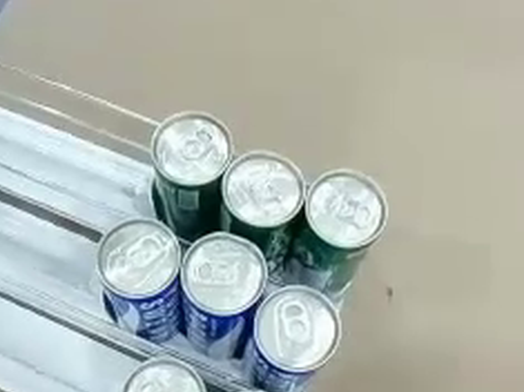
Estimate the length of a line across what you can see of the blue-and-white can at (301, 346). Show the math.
Actual size ~ 4.9 cm
Opposite edges: (254, 323), (328, 360)
Size in pixels = sqrt((328 - 254)**2 + (360 - 323)**2) = 83 px
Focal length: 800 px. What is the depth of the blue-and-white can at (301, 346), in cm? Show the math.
Distance = focal length * actual size / size in pixels = 800 * 4.9 / 83 = 47.2 cm
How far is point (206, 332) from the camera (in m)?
0.523
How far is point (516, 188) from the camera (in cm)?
64.5
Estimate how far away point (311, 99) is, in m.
0.666
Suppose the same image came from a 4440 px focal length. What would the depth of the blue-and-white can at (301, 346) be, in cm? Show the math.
Distance = focal length * actual size / size in pixels = 4440 * 4.9 / 83 = 262.1 cm
